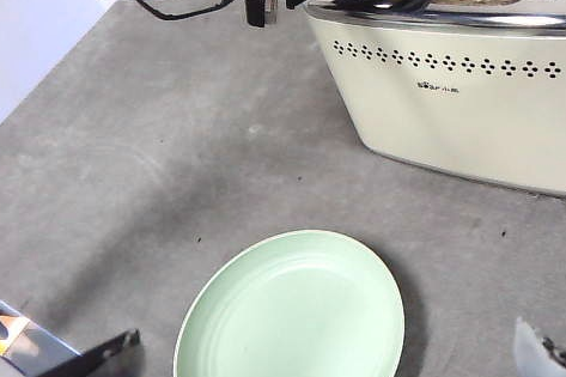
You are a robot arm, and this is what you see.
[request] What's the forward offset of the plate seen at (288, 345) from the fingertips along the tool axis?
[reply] Around 0.270m to go.
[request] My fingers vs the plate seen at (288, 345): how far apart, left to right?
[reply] Just about 0.038m left.
